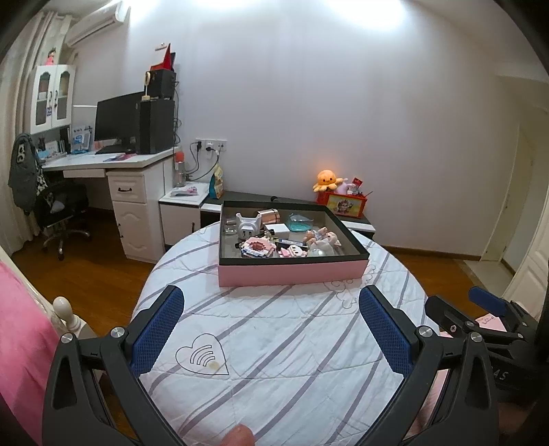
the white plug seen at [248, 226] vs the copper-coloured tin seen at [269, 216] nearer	white plug
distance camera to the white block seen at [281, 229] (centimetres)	48.4
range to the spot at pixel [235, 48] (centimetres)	110.4
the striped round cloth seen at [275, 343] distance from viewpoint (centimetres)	25.4
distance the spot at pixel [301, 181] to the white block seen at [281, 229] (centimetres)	116.7
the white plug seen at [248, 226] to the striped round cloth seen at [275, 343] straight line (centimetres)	24.2
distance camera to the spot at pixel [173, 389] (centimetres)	17.0
